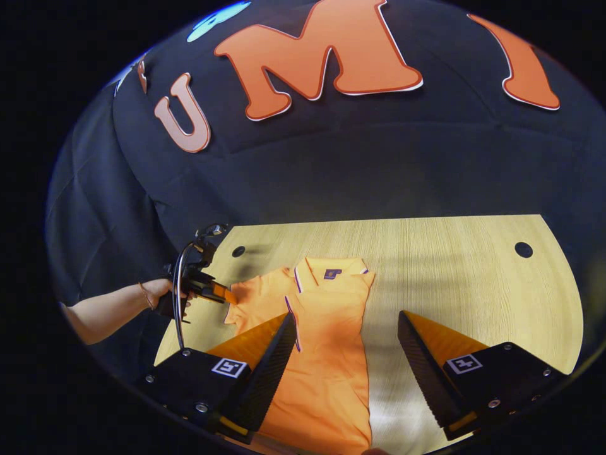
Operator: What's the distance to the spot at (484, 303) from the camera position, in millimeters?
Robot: 243 mm
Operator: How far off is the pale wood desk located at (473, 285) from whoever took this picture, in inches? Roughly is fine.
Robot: 11 in
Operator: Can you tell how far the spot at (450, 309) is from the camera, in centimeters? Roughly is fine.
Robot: 27 cm
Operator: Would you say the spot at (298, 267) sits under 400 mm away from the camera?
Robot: no
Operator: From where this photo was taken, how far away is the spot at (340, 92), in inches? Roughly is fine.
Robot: 12 in
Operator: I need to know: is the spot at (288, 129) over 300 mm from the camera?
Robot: yes
